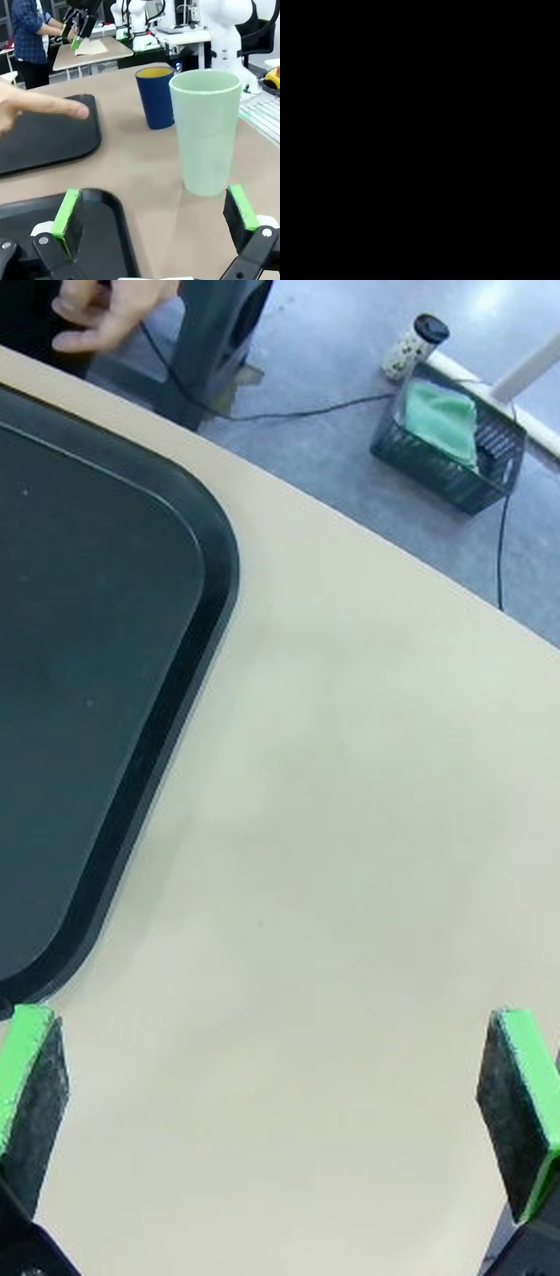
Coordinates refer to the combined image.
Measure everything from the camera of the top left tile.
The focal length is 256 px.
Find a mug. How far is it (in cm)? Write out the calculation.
Location: (155, 96)
Edges: (154, 66), (154, 129)
Apparent span = 129 - 66 = 63 px
True span ≈ 13.3 cm
Depth = focal length * true span / apparent span = 256 * 13.3 / 63 = 54.0 cm
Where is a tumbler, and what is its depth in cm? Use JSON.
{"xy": [206, 132], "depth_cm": 29.2}
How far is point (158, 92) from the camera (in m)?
0.493
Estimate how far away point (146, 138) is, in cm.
51.1
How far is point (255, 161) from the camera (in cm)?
40.4
